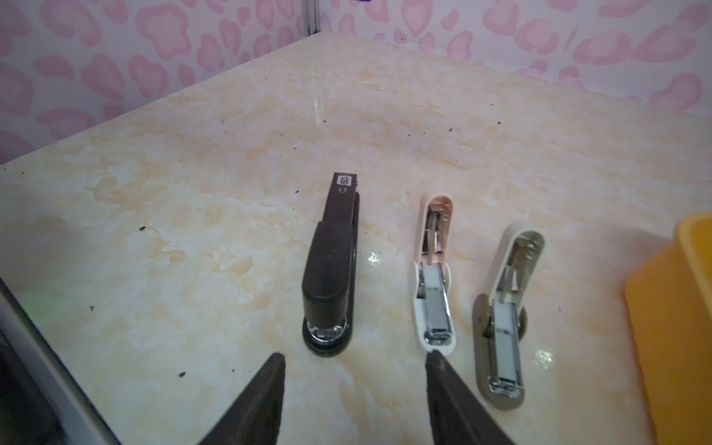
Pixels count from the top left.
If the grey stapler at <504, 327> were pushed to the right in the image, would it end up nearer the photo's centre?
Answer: no
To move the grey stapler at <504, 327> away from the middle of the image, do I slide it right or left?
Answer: right
